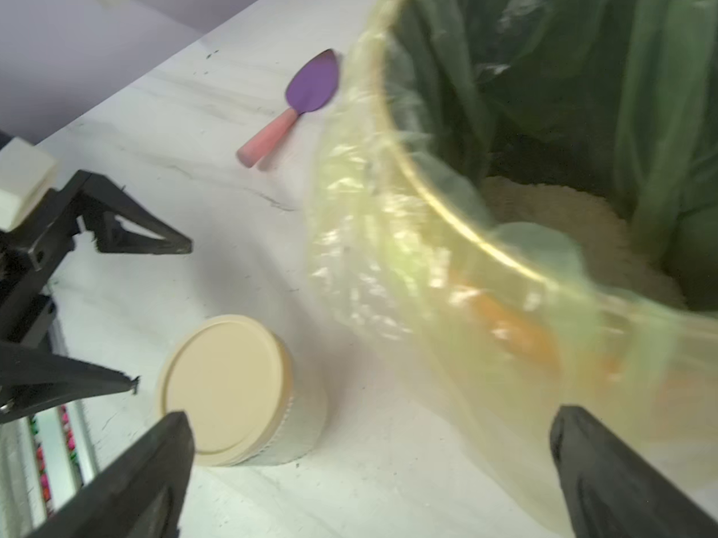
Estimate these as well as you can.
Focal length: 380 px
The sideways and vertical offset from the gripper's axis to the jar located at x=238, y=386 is 8.1 centimeters left and 10.4 centimeters down.
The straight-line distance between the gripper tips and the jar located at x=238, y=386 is 16.6 centimeters.
